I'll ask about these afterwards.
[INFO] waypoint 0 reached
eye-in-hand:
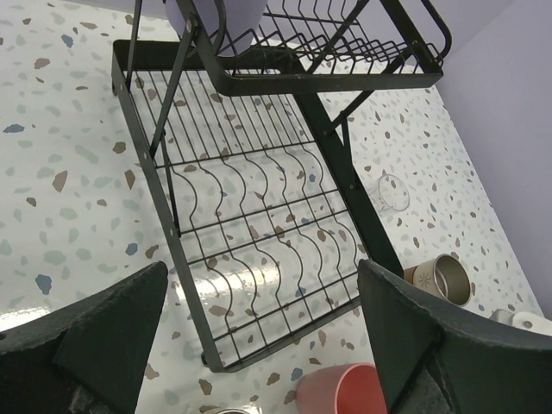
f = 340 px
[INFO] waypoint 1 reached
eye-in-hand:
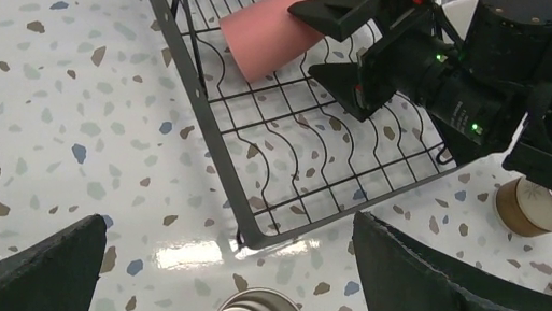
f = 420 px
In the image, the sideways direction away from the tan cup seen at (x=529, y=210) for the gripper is left.
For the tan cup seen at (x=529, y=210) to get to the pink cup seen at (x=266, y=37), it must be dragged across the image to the left.
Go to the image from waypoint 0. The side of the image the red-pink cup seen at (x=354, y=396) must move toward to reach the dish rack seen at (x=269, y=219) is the left.
